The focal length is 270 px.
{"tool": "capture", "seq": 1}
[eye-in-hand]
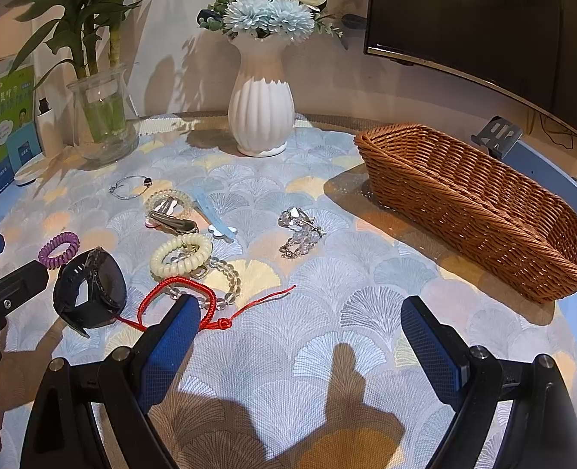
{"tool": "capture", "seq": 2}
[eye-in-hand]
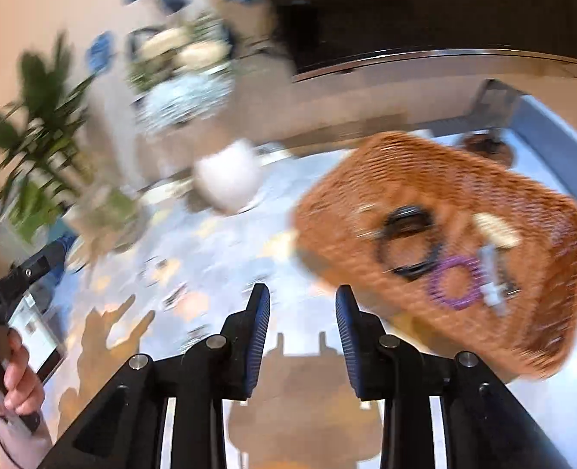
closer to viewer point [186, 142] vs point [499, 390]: Point [499, 390].
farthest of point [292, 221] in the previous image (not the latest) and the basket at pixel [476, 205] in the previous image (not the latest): Point [292, 221] in the previous image (not the latest).
